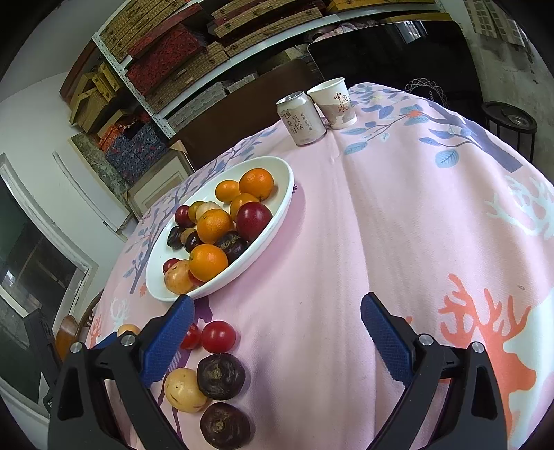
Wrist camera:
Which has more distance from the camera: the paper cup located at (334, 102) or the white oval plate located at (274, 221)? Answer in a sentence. The more distant is the paper cup.
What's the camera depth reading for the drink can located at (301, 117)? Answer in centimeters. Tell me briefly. Somewhere near 31.6 centimeters.
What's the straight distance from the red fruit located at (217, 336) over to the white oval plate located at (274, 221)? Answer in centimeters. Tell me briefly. approx 11.2 centimeters
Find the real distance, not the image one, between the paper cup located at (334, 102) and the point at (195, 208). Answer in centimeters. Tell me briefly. Roughly 28.7 centimeters.
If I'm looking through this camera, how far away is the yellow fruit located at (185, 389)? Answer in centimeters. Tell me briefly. About 12.8 centimeters.
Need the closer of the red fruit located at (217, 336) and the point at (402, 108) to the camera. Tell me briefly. The red fruit located at (217, 336), it seems.
